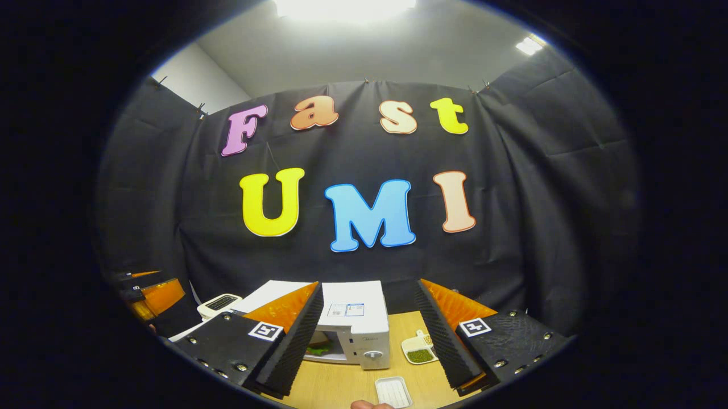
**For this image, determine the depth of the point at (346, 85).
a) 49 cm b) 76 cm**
b

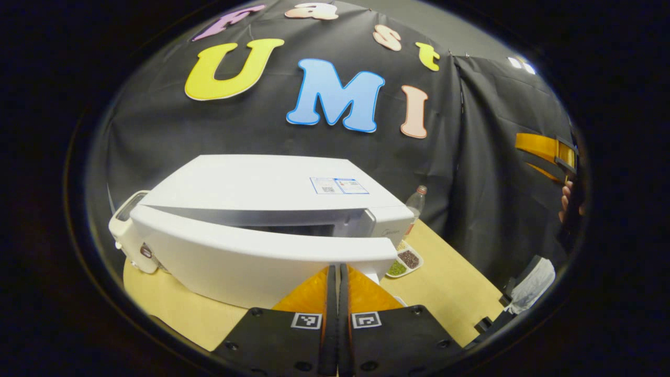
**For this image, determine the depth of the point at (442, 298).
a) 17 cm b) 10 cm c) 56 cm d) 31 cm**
d

